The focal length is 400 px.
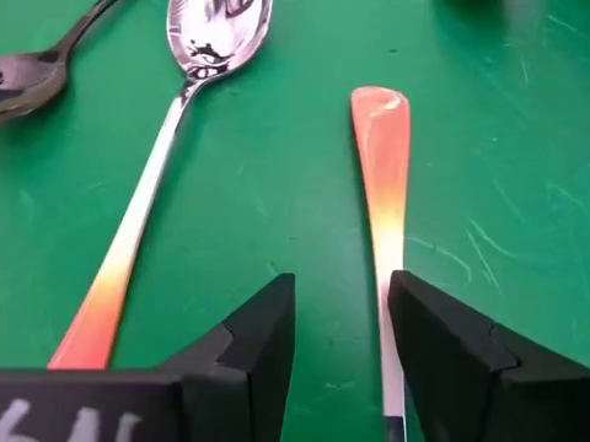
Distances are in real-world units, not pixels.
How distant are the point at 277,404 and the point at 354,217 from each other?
0.07 m

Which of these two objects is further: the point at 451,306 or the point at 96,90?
the point at 96,90

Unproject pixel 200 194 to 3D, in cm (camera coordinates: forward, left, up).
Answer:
(13.5, 3.2, 0.9)

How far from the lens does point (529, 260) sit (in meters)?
0.12

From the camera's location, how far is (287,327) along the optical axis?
0.273ft

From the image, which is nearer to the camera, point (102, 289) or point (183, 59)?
point (102, 289)

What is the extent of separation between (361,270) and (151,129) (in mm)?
90

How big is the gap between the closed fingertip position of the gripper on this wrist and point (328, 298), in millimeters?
12

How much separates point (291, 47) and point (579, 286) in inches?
5.19

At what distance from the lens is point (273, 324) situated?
0.07m

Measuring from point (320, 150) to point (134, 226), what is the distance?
0.07 metres

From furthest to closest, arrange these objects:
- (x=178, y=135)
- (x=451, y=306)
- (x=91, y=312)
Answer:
(x=178, y=135) → (x=91, y=312) → (x=451, y=306)

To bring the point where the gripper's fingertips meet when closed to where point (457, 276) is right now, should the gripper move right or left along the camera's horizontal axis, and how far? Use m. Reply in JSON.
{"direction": "right", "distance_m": 0.037}

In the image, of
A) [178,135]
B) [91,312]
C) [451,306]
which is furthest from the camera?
[178,135]

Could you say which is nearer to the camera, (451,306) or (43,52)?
(451,306)

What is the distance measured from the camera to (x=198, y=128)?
14.6 centimetres

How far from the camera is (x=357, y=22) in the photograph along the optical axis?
162 mm

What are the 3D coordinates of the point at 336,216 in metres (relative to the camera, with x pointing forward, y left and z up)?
(0.130, -0.013, 0.001)

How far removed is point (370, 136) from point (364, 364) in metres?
0.07

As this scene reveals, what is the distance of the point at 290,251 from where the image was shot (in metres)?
0.13

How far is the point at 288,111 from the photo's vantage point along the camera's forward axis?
147 millimetres

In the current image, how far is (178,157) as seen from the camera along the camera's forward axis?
14.2cm

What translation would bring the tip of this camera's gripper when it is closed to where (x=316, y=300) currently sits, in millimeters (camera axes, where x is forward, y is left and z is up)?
(11, 7, -5)

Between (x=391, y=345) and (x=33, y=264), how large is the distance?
0.372 ft

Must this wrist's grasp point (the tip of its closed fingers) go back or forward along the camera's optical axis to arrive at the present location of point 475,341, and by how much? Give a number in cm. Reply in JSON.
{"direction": "back", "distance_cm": 4.1}

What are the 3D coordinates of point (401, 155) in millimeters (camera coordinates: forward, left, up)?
(135, -36, 22)

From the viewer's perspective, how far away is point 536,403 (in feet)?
0.17
